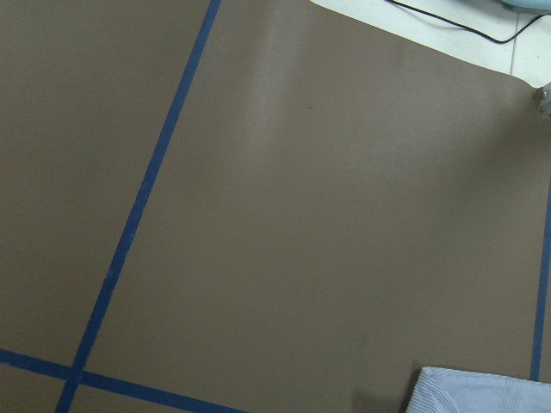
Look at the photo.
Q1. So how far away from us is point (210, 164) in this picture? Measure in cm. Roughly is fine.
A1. 37

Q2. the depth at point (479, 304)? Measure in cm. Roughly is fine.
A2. 38

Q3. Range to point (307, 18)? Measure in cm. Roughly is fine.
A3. 42

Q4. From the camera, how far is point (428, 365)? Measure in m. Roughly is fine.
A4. 0.36

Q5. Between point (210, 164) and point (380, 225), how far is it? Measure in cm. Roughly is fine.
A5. 17

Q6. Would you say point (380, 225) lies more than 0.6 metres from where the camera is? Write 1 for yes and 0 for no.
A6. 0

